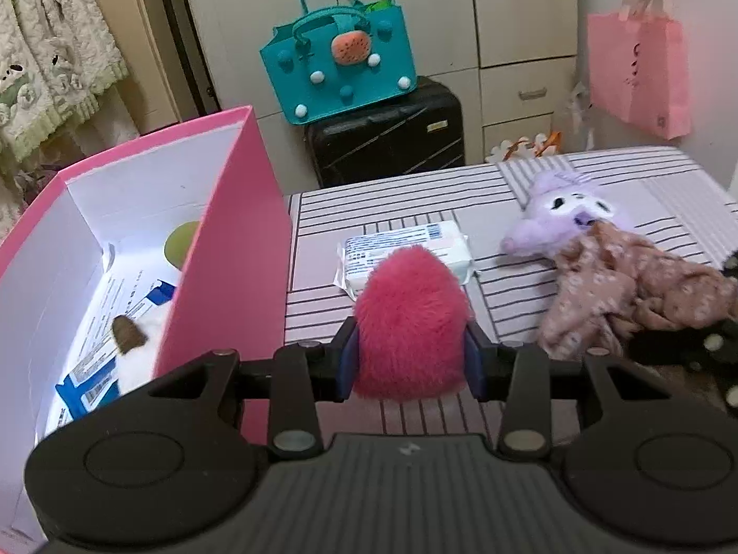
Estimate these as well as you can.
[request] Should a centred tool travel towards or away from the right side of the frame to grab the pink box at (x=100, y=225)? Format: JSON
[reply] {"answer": "away from"}
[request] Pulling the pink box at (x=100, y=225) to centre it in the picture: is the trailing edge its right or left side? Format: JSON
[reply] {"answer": "left"}
